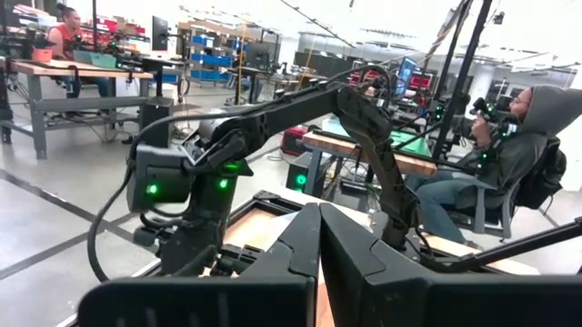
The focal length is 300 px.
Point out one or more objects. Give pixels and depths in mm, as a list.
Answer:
- grey hood (553,111): 1470 mm

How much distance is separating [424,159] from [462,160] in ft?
0.94

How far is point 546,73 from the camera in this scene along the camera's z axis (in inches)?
167.56

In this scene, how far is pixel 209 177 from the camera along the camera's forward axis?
0.38 meters

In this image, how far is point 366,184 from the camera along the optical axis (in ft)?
8.57

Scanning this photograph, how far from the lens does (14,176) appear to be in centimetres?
242.9

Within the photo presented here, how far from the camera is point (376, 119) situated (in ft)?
1.59

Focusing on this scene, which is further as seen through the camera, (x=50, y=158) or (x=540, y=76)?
(x=540, y=76)

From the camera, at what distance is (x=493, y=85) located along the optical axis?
4.51m

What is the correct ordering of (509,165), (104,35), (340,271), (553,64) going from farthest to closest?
(553,64)
(104,35)
(509,165)
(340,271)

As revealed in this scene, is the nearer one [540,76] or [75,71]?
[75,71]

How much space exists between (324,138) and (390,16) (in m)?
3.86

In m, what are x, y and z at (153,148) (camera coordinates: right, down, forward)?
(-0.167, -0.021, 0.352)

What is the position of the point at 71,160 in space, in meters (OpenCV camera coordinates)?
(-2.213, -0.055, 2.913)

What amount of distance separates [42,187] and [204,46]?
351.3cm

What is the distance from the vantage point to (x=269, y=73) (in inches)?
195.63

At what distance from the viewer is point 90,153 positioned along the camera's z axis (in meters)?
3.16

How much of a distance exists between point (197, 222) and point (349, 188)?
2.33 m
